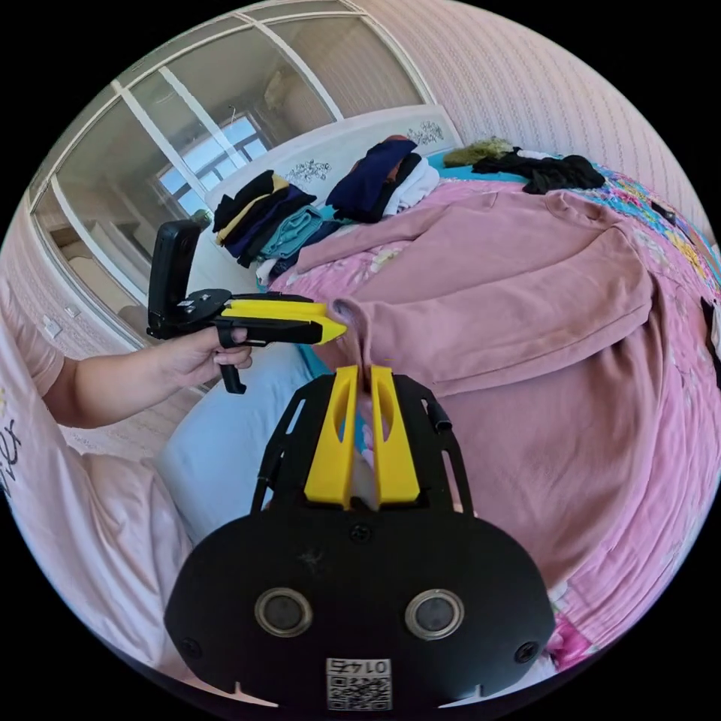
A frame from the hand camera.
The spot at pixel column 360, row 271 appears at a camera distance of 362mm.
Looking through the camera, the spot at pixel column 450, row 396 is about 174mm away.
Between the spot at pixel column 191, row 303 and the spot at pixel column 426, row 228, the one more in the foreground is the spot at pixel column 191, row 303.
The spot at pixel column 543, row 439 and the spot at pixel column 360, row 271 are 363mm apart.
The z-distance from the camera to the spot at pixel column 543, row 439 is 117mm.
